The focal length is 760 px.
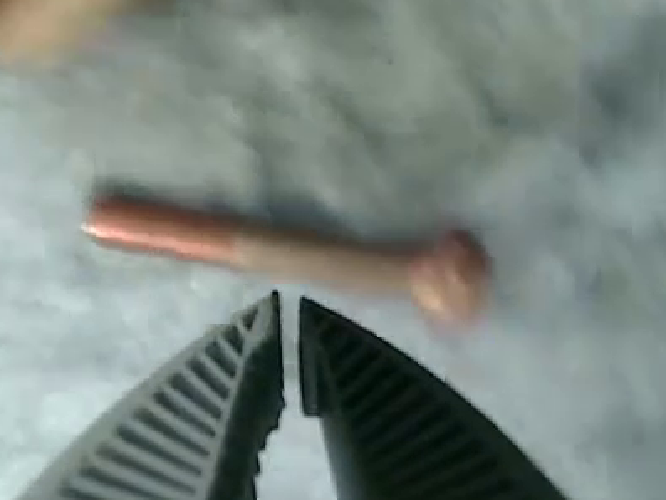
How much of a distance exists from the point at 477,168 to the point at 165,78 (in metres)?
0.059

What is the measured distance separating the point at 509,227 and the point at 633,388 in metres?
0.048

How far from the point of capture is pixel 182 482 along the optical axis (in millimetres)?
88

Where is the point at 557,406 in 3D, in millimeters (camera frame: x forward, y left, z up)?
(163, -48, -34)

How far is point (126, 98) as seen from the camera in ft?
0.452

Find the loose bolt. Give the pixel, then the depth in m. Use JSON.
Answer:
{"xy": [279, 247], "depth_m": 0.145}

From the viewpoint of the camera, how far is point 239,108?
0.137 m

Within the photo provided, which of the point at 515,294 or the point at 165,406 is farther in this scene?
the point at 515,294

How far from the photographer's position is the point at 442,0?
12.9cm

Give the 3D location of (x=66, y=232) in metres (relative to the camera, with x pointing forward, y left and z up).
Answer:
(0.149, 0.052, 0.003)

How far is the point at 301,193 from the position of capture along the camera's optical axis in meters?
0.143

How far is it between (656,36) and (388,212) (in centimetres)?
5.6

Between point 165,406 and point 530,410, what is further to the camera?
point 530,410

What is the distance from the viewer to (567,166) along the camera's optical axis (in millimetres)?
139

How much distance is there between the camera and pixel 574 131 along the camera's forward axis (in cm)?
13.6

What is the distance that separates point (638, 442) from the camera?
167mm

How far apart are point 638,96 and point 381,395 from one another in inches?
2.88
